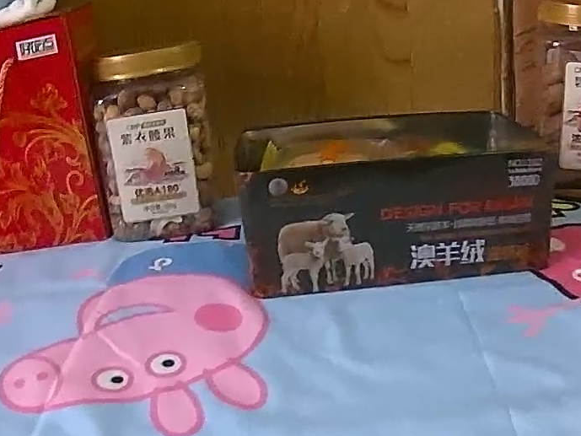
Input: Would the nut jar located at (155, 143) turn out too wide for fingers spreading to 6 centimetres?
Output: yes
Input: Moving the dark open box located at (395, 211) horizontally to reach the nut jar located at (155, 143): right or left?
Output: left
Input: Toward the dark open box located at (395, 211), does the nut jar located at (155, 143) need to move up or down in the image?
Output: down
